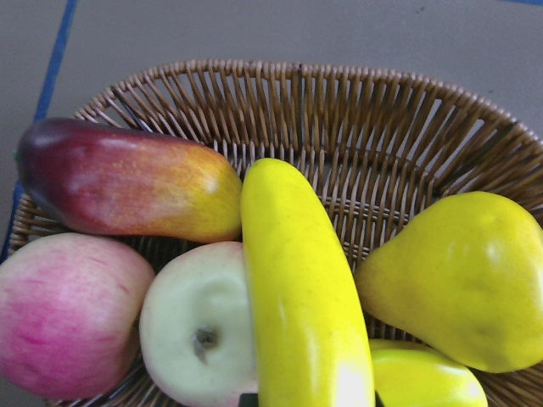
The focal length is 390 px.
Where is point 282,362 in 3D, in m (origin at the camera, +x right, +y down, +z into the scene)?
(0.003, 0.046, 0.111)

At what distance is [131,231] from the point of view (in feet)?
0.601

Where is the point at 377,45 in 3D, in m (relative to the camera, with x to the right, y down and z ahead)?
(0.078, -0.118, 0.294)

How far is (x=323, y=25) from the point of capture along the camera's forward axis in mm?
305

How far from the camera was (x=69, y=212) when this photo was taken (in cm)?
17.6

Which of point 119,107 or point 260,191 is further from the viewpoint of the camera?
point 119,107

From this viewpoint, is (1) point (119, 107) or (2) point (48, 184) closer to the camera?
(2) point (48, 184)

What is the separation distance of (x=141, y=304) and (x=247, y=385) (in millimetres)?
67

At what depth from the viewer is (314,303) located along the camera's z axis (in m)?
0.118

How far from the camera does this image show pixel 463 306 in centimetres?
15.0

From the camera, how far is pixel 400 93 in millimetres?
216

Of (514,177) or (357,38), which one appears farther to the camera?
(357,38)

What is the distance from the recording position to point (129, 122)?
0.805ft

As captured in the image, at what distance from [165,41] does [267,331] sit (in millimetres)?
291

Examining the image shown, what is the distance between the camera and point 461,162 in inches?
8.87

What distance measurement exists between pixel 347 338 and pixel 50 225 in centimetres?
18.3

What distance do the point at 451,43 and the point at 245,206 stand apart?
217 millimetres

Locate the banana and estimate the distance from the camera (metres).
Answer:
(298, 289), 0.122 metres
